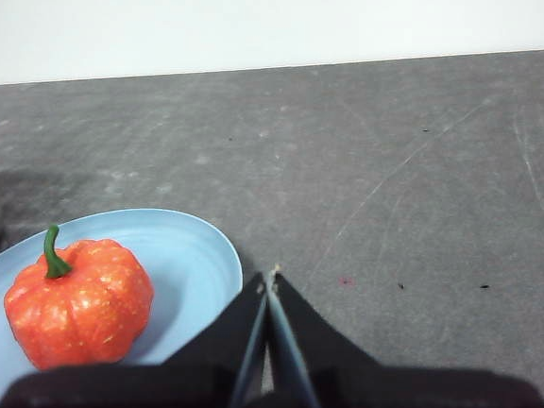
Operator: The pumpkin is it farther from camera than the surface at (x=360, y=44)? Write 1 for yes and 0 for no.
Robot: 0
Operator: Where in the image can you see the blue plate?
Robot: (x=189, y=258)
